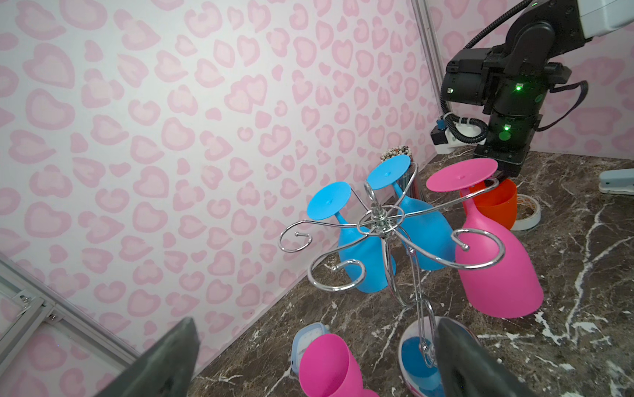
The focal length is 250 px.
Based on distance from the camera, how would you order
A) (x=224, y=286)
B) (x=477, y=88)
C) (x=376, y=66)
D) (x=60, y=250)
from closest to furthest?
(x=477, y=88) → (x=60, y=250) → (x=224, y=286) → (x=376, y=66)

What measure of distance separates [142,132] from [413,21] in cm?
84.1

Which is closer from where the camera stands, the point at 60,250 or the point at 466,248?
the point at 466,248

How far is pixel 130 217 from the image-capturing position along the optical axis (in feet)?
1.870

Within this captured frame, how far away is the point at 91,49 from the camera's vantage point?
47.8 cm

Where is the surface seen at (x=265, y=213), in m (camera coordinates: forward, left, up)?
(0.714, 0.149, -0.039)

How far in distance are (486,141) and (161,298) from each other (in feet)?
2.580

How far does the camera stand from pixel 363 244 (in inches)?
15.52

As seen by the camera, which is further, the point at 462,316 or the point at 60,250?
the point at 60,250

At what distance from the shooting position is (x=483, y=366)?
0.070 m

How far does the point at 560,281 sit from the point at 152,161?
2.791 ft

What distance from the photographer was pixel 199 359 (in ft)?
2.355

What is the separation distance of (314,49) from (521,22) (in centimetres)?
49.8

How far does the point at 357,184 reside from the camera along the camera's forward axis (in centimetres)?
83.3

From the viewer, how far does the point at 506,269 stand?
0.937 ft

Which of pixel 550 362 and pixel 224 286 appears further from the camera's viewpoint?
pixel 224 286

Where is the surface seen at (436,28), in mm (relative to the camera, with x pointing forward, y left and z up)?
(783, -383, 508)

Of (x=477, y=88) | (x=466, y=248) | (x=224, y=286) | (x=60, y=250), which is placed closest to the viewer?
(x=466, y=248)

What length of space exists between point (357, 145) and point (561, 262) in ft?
1.758

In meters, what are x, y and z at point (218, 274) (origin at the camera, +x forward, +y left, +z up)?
(0.692, 0.274, -0.196)

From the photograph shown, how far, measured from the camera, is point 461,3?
2.275 ft

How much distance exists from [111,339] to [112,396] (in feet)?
2.436

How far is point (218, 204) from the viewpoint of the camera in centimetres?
65.2
